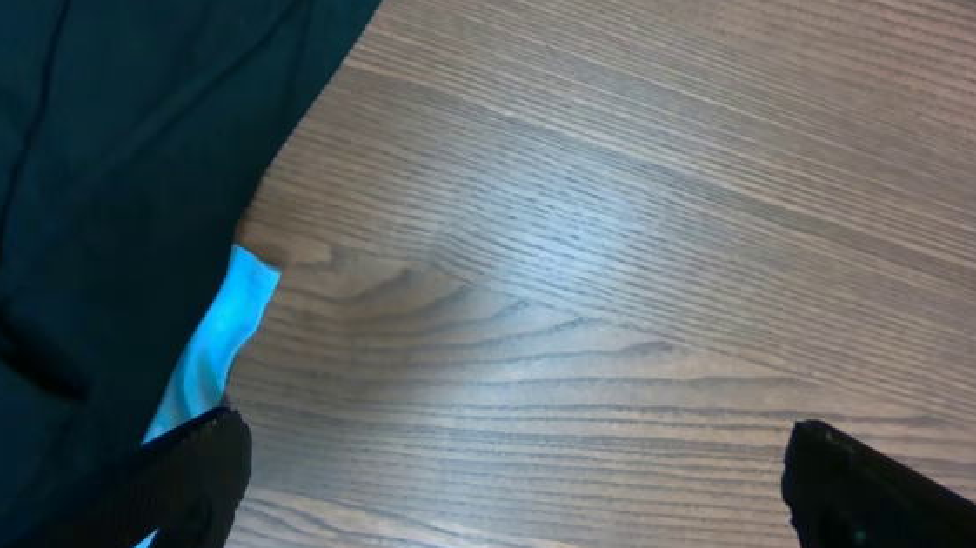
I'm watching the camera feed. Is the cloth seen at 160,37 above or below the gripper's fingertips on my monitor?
Above
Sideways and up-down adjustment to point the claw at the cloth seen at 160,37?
Left by 15.8 centimetres, up by 4.5 centimetres
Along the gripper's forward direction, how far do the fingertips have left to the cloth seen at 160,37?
18.9 centimetres
